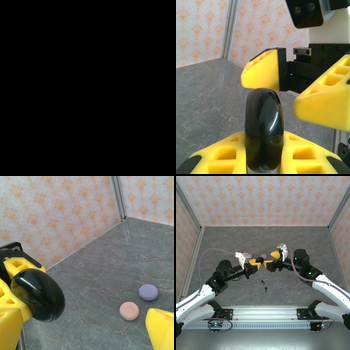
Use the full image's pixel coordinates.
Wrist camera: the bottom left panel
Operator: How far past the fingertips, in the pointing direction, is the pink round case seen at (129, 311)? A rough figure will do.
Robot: Approx. 20 cm.
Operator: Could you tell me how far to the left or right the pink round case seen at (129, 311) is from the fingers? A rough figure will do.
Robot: Estimate: 12 cm right.
